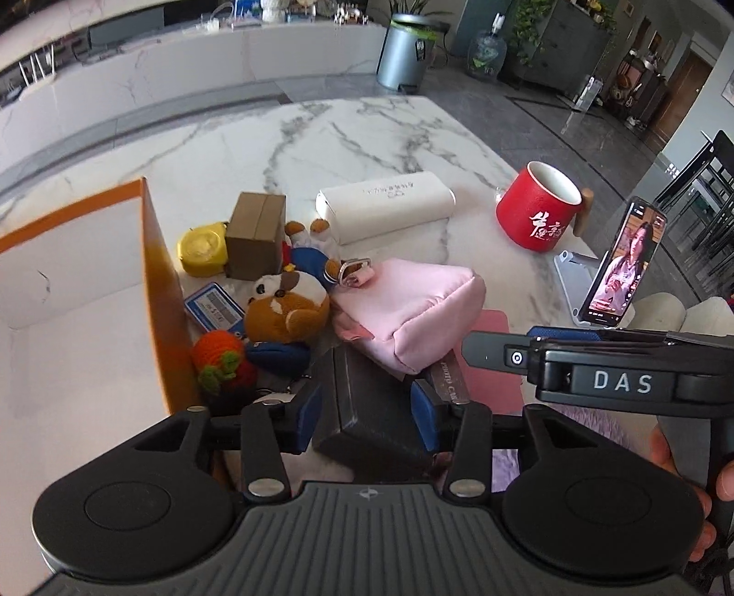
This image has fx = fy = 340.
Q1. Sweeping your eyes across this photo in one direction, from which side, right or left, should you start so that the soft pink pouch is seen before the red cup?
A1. left

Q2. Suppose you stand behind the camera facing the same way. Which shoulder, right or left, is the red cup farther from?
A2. left

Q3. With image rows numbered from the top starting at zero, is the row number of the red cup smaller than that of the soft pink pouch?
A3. yes

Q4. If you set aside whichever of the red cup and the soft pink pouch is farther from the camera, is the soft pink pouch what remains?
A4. yes

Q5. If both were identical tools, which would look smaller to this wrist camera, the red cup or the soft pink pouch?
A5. the red cup

